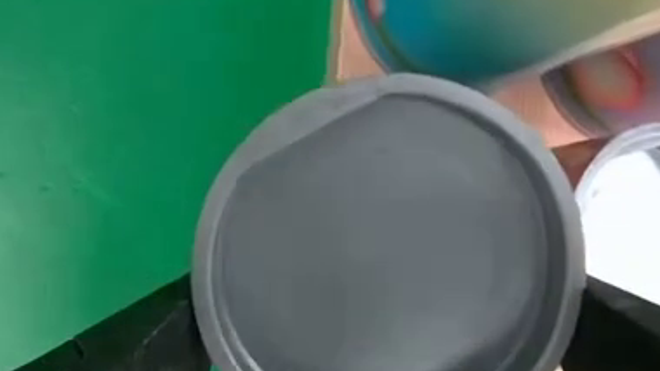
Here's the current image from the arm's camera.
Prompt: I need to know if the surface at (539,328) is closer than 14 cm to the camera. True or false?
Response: True

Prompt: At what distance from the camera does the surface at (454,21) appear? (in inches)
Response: 5.2 in

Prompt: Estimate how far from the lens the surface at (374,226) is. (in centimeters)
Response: 9.8 cm

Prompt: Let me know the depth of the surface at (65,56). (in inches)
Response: 10.9 in

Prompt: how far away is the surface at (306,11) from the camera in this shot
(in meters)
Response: 0.324 m

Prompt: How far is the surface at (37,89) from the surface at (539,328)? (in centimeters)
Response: 25.8 cm

